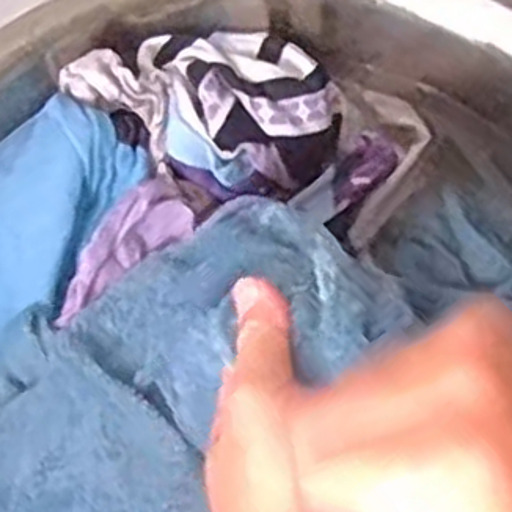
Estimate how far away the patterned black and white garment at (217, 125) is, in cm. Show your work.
Endpoints: (59, 89), (336, 89)
Actual span ~ 18.8 cm
Span in the image = 336 - 59 = 277 px
Focal length ~ 980 px
Distance = focal length * actual span / span in the image = 980 * 18.8 / 277 = 66.5 cm
